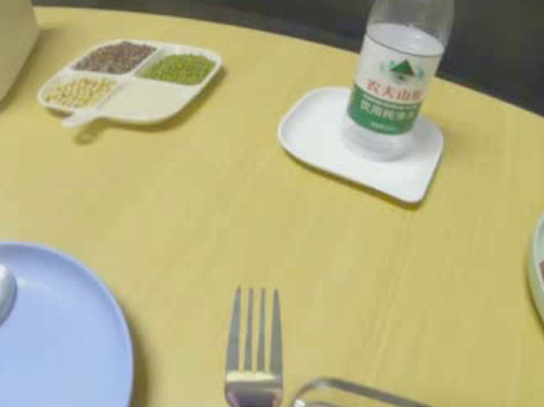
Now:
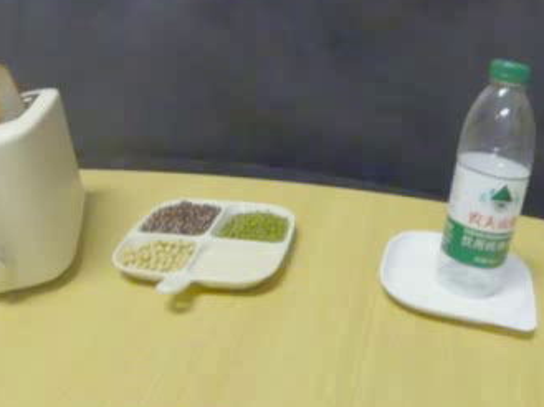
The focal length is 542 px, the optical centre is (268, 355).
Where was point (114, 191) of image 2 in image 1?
[70, 28]
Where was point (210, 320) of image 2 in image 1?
[108, 152]
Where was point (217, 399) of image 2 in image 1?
[85, 229]
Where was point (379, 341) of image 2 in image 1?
[252, 190]
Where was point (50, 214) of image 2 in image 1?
out of view
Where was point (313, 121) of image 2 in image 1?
out of view
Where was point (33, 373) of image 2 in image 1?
out of view
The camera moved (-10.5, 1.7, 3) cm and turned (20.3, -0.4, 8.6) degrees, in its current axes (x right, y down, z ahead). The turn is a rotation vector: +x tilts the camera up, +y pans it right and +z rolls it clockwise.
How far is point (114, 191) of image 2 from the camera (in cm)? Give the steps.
Same point in image 1: (70, 28)
Lens distortion: too large to triangulate
Estimated depth ≈ 63.7 cm
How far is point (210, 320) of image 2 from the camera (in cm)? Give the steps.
Same point in image 1: (108, 152)
Lens distortion: too large to triangulate
Estimated depth ≈ 42.8 cm
